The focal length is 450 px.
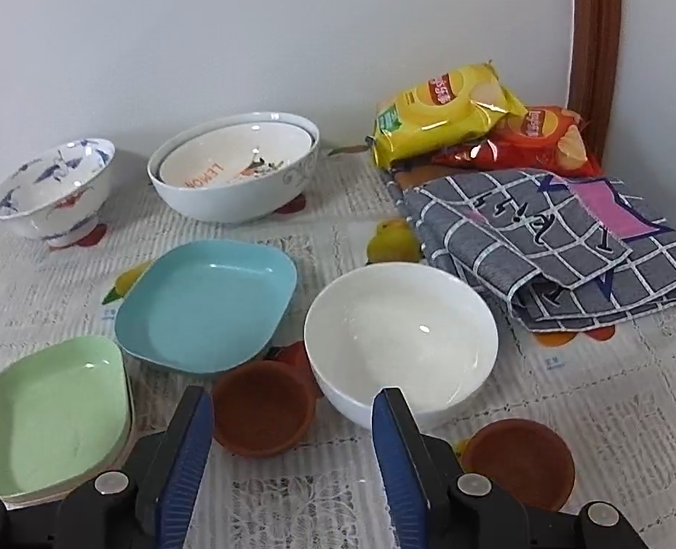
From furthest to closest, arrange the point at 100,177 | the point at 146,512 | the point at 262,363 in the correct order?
the point at 100,177, the point at 262,363, the point at 146,512

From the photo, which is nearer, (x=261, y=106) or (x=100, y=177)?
(x=100, y=177)

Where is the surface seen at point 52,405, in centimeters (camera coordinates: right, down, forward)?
(-22.4, 10.4, 29.3)

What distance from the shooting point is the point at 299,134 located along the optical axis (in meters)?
0.512

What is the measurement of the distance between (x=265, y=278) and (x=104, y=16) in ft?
1.317

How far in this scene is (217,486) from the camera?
0.847ft

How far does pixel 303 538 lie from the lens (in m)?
0.231

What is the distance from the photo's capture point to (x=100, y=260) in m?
0.444

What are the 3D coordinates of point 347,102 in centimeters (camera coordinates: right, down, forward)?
(1.6, -23.3, 57.8)

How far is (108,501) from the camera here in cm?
6.4

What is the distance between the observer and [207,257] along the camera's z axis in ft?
1.326

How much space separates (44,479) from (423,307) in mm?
301

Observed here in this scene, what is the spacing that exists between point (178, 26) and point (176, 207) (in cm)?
24.4

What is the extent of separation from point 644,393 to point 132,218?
0.562 m

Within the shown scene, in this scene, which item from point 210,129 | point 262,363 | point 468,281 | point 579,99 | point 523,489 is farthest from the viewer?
point 579,99

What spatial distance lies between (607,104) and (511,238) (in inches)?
15.58

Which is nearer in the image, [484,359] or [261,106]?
[484,359]

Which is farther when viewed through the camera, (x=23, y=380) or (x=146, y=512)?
(x=23, y=380)

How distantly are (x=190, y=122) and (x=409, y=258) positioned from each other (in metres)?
0.351

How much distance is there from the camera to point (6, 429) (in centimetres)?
27.1

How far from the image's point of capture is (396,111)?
50.0 centimetres

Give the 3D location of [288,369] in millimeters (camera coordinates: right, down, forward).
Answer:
(-32, 63, 293)

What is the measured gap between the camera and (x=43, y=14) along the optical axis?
411mm
